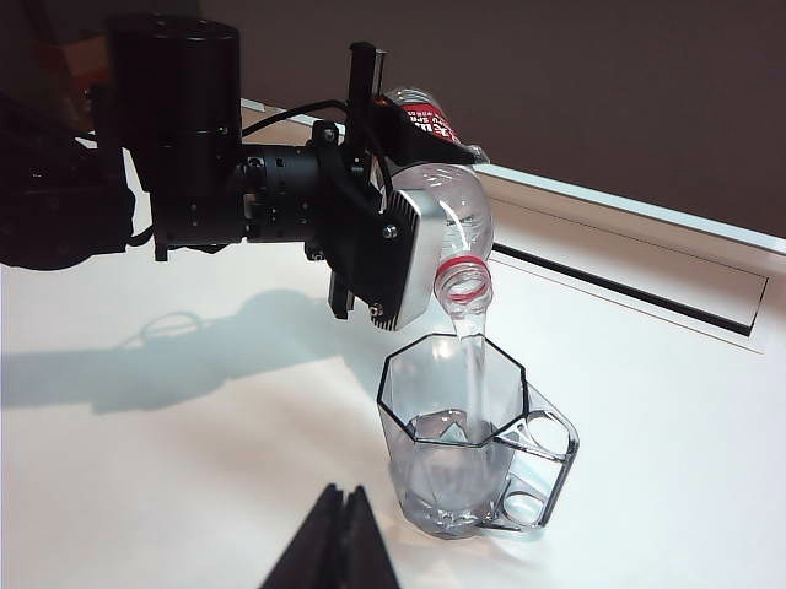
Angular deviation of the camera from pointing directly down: 51°
